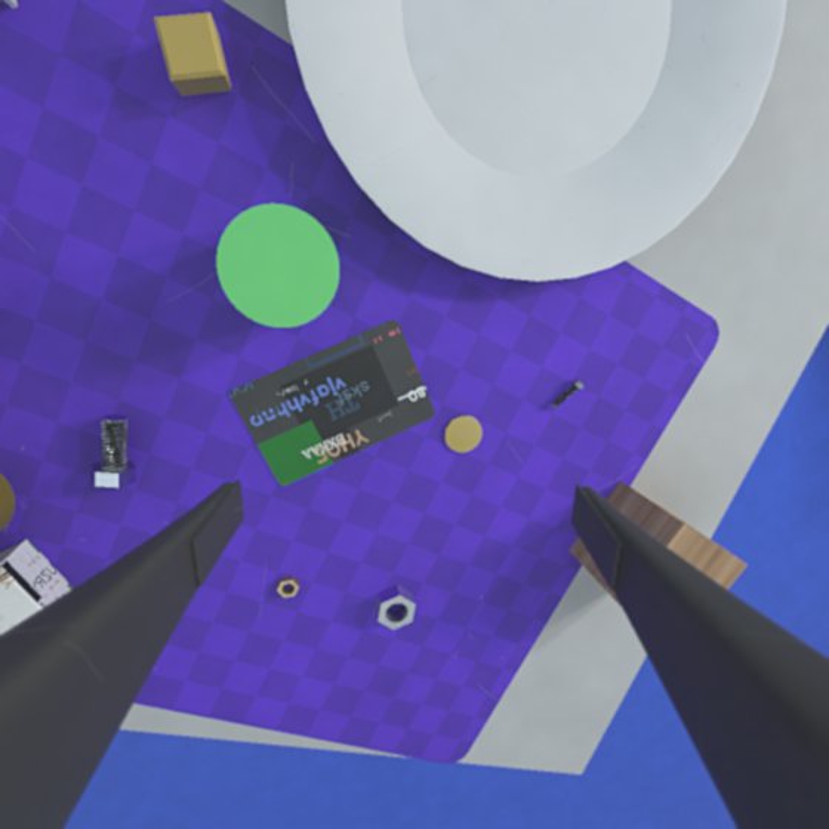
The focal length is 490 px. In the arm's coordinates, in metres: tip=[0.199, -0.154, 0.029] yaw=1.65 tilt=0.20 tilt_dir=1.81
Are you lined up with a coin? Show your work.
Coin: at (462, 433)
Going straight down, the gripper lands at: (362, 390)
Offset right in the picture ~ 0.052 m
Offset up in the picture ~ -0.023 m
Picture right, in the arm's axes = (cos(yaw), sin(yaw)) = (cos(1.65), sin(1.65)) = (-0.079, 0.997)
Picture up, in the arm's axes = (-sin(yaw), cos(yaw)) = (-0.997, -0.079)
Move = offset right * picture right + offset up * picture up = 0.052 * (-0.079, 0.997) + (-0.023) * (-0.997, -0.079) = (0.019, 0.054) m
Goal = tip + move = (0.199, -0.154) + (0.019, 0.054) = (0.218, -0.100) m
Distance to move = sqrt(0.019**2 + 0.054**2) = 0.057 m
Lined up (within 0.02 m)? 0.057 >= 0.02, so no
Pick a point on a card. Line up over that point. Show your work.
Card: at (335, 403)
Going straight down, the gripper lands at: (362, 390)
Offset right in the picture ~ -0.013 m
Offset up in the picture ~ -0.006 m
Picture right, in the arm's axes = (cos(yaw), sin(yaw)) = (cos(1.65), sin(1.65)) = (-0.079, 0.997)
Picture up, in the arm's axes = (-sin(yaw), cos(yaw)) = (-0.997, -0.079)
Move = offset right * picture right + offset up * picture up = -0.013 * (-0.079, 0.997) + (-0.006) * (-0.997, -0.079) = (0.007, -0.012) m
Goal = tip + move = (0.199, -0.154) + (0.007, -0.012) = (0.206, -0.166) m
Distance to move = sqrt(0.007**2 + (-0.012)**2) = 0.014 m
Lined up before the move (within 0.02 m)? 0.014 < 0.02, so yes
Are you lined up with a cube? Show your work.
Cube: at (193, 54)
Going straight down, the gripper lands at: (362, 390)
Offset right in the picture ~ -0.060 m
Offset up in the picture ~ 0.128 m
Picture right, in the arm's axes = (cos(yaw), sin(yaw)) = (cos(1.65), sin(1.65)) = (-0.079, 0.997)
Picture up, in the arm's axes = (-sin(yaw), cos(yaw)) = (-0.997, -0.079)
Move = offset right * picture right + offset up * picture up = -0.060 * (-0.079, 0.997) + 0.128 * (-0.997, -0.079) = (-0.123, -0.070) m
Goal = tip + move = (0.199, -0.154) + (-0.123, -0.070) = (0.076, -0.224) m
Distance to move = sqrt((-0.123)**2 + (-0.070)**2) = 0.142 m
Lined up (within 0.02 m)? 0.142 >= 0.02, so no
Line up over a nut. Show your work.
Nut: at (290, 589)
Going straight down, the gripper lands at: (362, 390)
Offset right in the picture ~ -0.039 m
Offset up in the picture ~ -0.107 m
Picture right, in the arm's axes = (cos(yaw), sin(yaw)) = (cos(1.65), sin(1.65)) = (-0.079, 0.997)
Picture up, in the arm's axes = (-sin(yaw), cos(yaw)) = (-0.997, -0.079)
Move = offset right * picture right + offset up * picture up = -0.039 * (-0.079, 0.997) + (-0.107) * (-0.997, -0.079) = (0.110, -0.030) m
Goal = tip + move = (0.199, -0.154) + (0.110, -0.030) = (0.309, -0.184) m
Distance to move = sqrt(0.110**2 + (-0.030)**2) = 0.114 m
Lined up before the move (within 0.02 m)? 0.114 >= 0.02, so no
